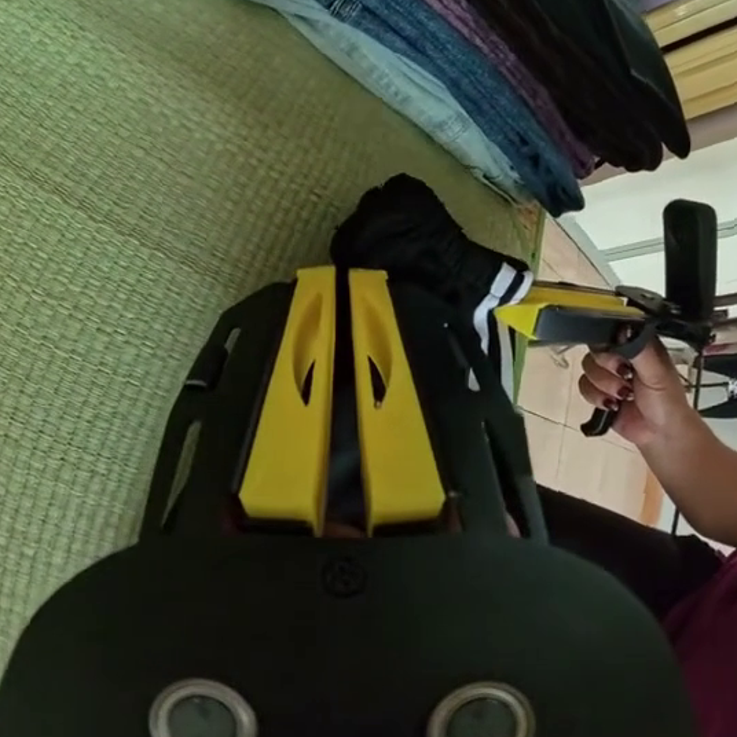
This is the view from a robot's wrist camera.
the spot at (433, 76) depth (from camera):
362 mm
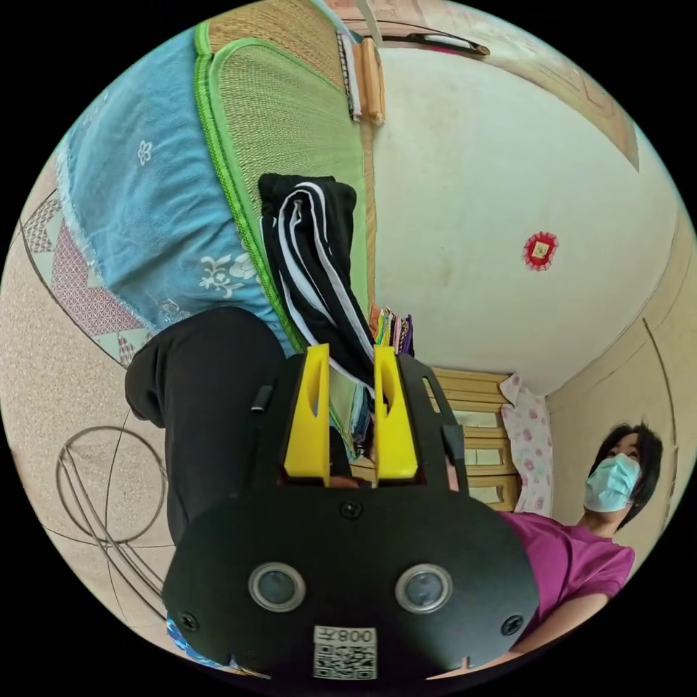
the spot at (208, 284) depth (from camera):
373 mm
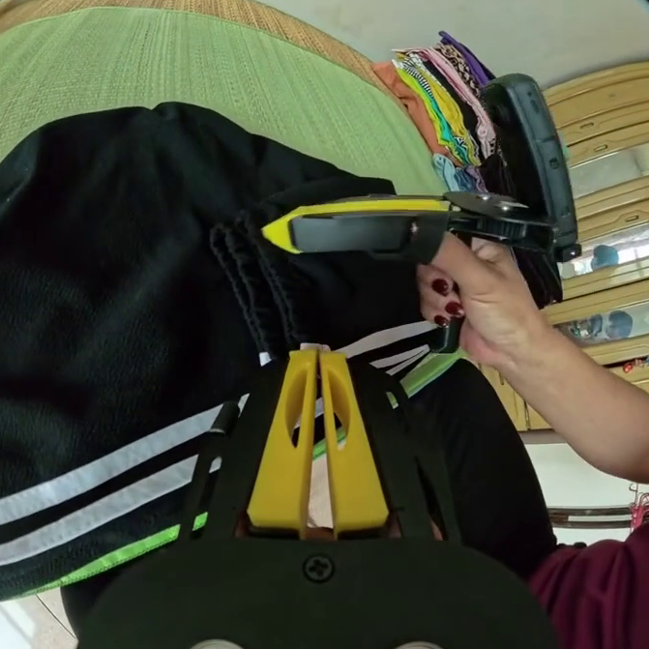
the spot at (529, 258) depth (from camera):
915 mm
